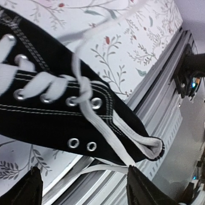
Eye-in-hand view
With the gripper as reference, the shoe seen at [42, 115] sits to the left.
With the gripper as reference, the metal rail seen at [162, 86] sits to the right.
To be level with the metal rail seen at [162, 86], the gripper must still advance 16.8 centimetres.
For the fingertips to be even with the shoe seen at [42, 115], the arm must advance 1.5 centimetres.
